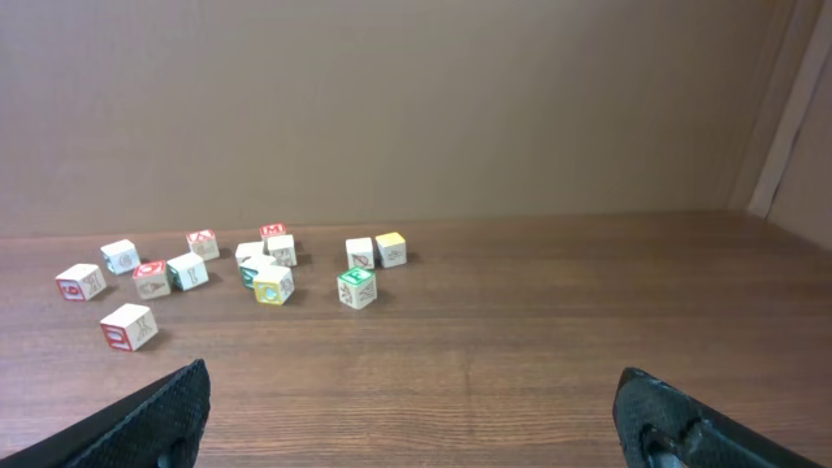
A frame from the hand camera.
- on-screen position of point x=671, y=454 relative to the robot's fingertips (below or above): below
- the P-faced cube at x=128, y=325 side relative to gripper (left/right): left
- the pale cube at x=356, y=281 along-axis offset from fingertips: 0.301 m
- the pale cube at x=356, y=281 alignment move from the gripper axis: 0.059 m to the left; 0.154 m down
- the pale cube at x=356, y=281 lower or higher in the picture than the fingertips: higher
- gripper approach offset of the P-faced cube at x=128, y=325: 0.236 m
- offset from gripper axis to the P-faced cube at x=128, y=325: 0.259 m to the left; 0.163 m down
